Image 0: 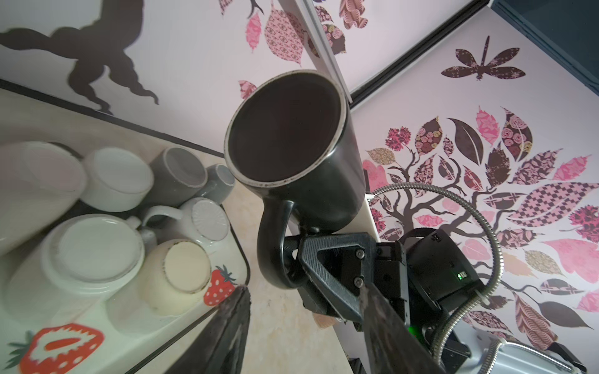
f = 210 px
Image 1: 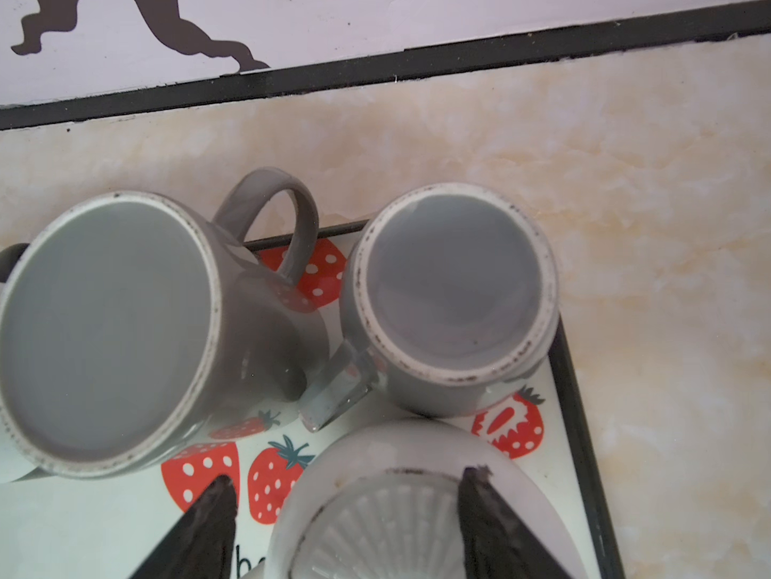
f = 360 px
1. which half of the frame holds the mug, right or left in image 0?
left
